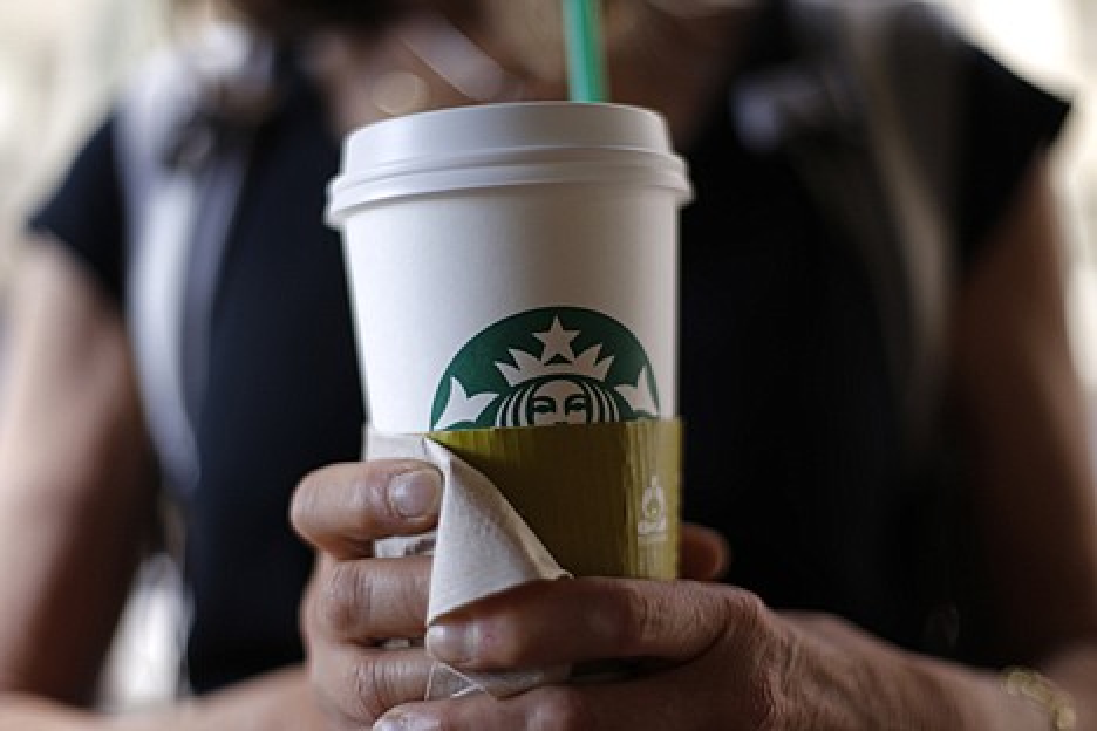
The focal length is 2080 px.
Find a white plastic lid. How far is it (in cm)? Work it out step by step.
Position in the image: (502, 153)
Edges: (343, 162), (666, 139)
Size in pixels = √((666 - 343)² + (162 - 139)²) = 324 px
True size ≈ 8.2 cm
Distance from the camera = focal length · true size / size in pixels = 2080 · 8.2 / 324 = 52.6 cm
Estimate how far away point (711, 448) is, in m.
0.761
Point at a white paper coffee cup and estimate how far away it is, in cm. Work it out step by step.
Position in the image: (512, 263)
Edges: (348, 263), (676, 263)
Size in pixels = 676 - 348 = 328 px
True size ≈ 8.3 cm
Distance from the camera = focal length · true size / size in pixels = 2080 · 8.3 / 328 = 52.6 cm
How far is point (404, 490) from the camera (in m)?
0.507
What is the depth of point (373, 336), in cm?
54.8
